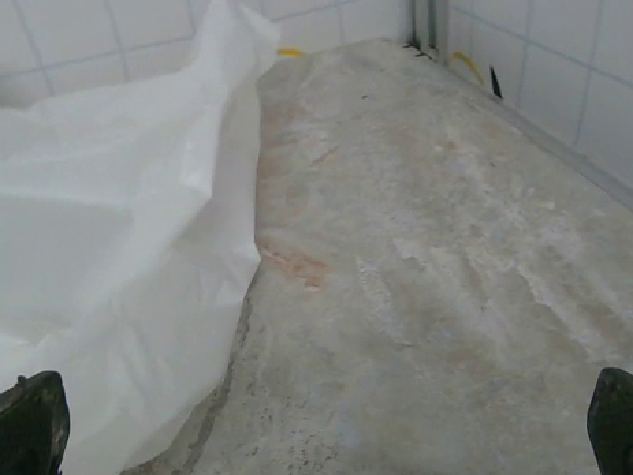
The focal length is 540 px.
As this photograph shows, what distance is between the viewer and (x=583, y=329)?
0.23 meters

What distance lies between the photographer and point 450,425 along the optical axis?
209 millimetres

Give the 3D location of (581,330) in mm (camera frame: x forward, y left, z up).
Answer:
(234, -116, -41)

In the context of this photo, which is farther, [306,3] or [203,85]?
[306,3]

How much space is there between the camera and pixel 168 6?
19.39 inches

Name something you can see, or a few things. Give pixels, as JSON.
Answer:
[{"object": "bag", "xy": [40, 272]}]

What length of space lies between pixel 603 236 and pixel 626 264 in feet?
0.07

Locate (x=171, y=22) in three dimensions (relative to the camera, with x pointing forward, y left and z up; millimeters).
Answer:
(501, 139, 207)

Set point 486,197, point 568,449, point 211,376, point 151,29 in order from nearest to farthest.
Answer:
point 568,449 → point 211,376 → point 486,197 → point 151,29

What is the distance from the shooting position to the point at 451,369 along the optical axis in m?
0.23

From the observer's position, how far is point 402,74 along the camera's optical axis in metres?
0.47

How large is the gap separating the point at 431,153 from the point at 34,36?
0.38 meters

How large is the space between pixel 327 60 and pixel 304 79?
0.05m

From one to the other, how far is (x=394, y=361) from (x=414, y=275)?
54 millimetres

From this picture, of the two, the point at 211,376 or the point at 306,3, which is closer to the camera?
the point at 211,376

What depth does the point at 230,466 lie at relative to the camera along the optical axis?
0.21 m

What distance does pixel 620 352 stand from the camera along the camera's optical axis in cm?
22.3

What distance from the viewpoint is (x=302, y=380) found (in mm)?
234
